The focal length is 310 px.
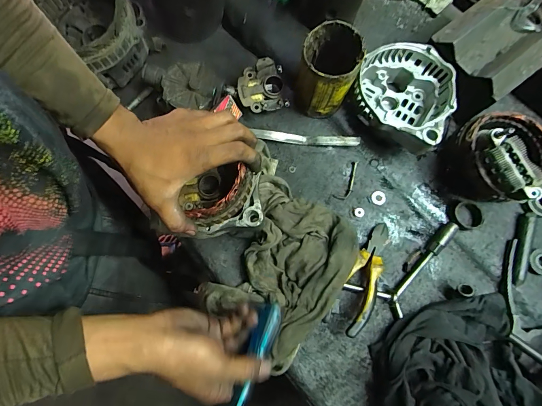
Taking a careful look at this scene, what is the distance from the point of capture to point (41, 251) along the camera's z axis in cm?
29.5

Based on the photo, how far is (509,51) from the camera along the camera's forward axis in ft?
1.439

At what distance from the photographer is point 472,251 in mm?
468

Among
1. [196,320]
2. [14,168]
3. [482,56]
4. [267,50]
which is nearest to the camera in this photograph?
[14,168]

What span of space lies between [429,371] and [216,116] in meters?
0.376

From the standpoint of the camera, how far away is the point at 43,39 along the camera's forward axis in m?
0.264

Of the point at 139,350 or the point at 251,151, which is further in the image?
the point at 251,151

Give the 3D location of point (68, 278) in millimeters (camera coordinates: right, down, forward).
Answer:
(-251, 93, 365)

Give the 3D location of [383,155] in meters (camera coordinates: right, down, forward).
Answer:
(0.165, -0.071, 0.487)

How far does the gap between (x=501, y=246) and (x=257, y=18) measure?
1.661 feet

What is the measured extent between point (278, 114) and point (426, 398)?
40.3 cm

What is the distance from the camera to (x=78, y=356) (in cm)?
26.5

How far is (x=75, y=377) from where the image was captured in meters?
0.265

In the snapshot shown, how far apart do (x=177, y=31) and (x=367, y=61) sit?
12.34 inches

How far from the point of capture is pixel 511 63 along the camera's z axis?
42.9 centimetres

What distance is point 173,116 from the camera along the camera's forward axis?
0.344 m

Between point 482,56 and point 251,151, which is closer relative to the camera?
point 251,151

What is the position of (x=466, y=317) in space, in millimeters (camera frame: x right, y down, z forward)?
(247, 147, 431)

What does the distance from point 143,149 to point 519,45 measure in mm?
489

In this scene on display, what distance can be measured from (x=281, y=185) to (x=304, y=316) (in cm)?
17.8

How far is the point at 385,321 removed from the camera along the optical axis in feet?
1.426

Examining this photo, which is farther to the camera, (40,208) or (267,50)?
(267,50)

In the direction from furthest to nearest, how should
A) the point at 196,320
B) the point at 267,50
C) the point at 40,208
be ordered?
1. the point at 267,50
2. the point at 196,320
3. the point at 40,208
